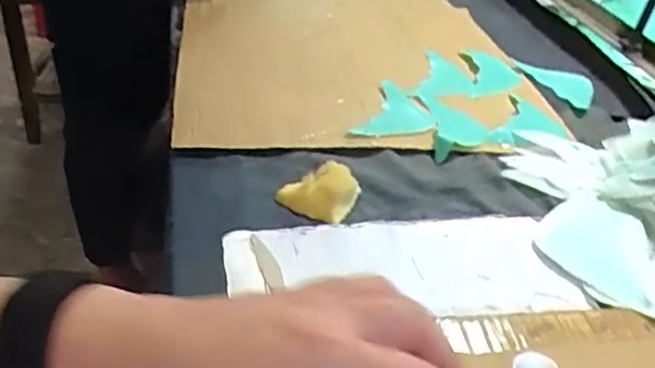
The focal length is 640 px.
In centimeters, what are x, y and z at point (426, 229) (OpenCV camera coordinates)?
(8.9, 4.2, 57.9)

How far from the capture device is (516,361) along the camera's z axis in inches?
17.22

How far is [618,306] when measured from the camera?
0.504m

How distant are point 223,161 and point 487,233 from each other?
0.267 m

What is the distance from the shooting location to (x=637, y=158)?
0.622 metres

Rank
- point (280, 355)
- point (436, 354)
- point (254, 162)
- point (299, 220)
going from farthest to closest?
point (254, 162) > point (299, 220) > point (436, 354) > point (280, 355)

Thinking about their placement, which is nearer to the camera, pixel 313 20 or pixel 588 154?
pixel 588 154

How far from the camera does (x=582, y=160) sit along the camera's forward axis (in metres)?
0.670

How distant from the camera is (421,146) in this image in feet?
2.212

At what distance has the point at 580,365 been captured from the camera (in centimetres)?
45.0

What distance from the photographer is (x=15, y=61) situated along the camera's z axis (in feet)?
6.662

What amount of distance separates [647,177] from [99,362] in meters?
0.528

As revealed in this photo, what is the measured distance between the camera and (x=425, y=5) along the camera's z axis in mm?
1018

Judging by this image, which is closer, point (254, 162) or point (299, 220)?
point (299, 220)

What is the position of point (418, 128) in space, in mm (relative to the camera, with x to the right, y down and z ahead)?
(98, -60, 692)

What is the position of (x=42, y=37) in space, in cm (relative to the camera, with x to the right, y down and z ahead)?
(-103.8, -53.4, 232.7)

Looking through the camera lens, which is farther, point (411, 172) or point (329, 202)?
point (411, 172)

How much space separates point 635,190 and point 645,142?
0.058 m

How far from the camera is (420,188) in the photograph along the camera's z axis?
639 mm

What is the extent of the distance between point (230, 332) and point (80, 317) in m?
0.059

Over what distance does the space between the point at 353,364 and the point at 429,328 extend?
0.133ft

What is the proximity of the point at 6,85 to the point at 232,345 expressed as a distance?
216.1cm

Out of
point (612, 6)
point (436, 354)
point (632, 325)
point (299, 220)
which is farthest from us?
point (612, 6)
